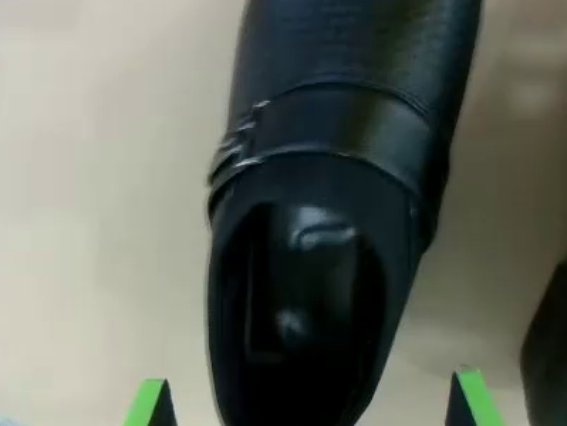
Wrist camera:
Measured from the camera, pixel (x=411, y=135) is 14.4 cm away.
Measured from the camera, pixel (x=235, y=298) is 17.6 cm away.
Measured from the camera, pixel (x=374, y=166) is 13.6 cm away.
Measured from the camera, pixel (x=438, y=139) is 15.5 cm away.
Measured from the camera, pixel (x=202, y=149) is 24.3 cm away.
